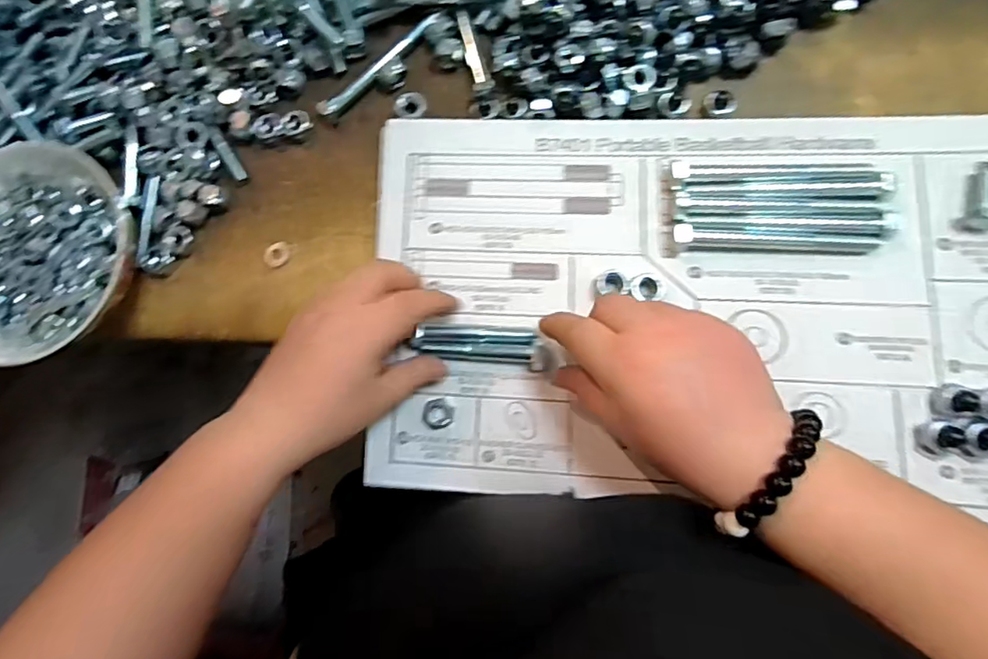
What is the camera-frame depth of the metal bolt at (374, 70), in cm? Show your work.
Opposite edges: (319, 117), (440, 15)
Physical size parallel to the image plane ≈ 10.4 cm
Size in the image = √((440 − 319)² + (117 − 15)²) = 158 px
Focal length ≈ 580 px
Distance = focal length × physical size ÷ size in the image = 580 × 10.4 ÷ 158 = 38.2 cm
